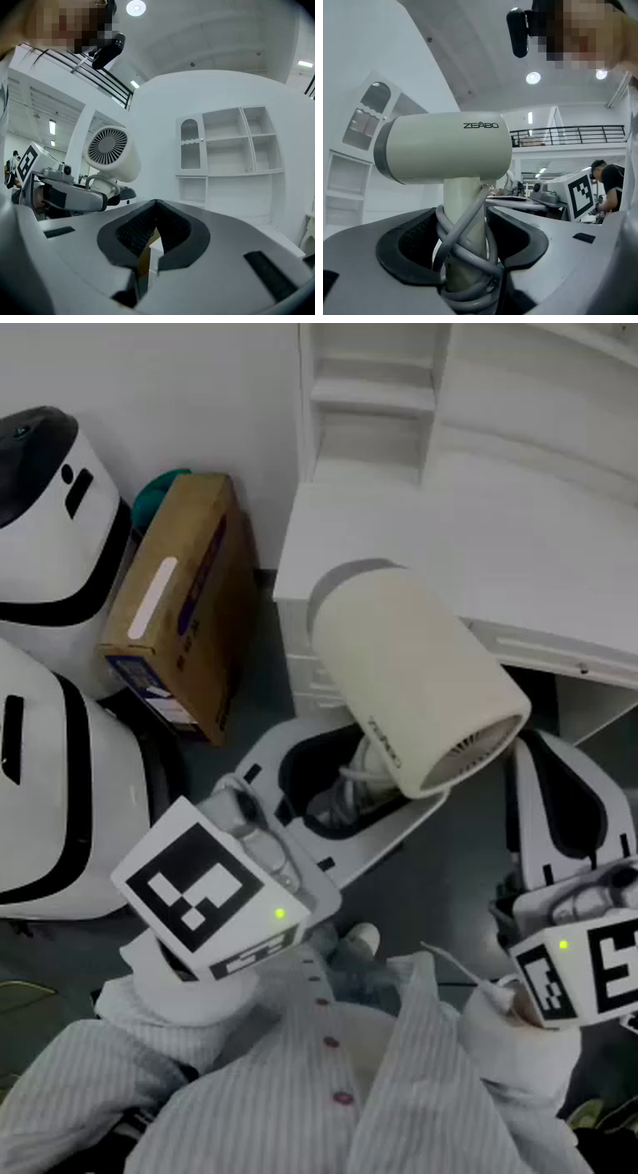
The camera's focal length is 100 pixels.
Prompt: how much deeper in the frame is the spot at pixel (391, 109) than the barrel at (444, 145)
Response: 51.4 cm.

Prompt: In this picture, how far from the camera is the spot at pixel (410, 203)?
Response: 96.3 cm.

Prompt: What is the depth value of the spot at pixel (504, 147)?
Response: 8.1 cm.

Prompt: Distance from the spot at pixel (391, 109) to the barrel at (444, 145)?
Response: 90.0 cm.

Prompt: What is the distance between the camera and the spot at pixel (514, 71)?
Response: 381.9 cm.

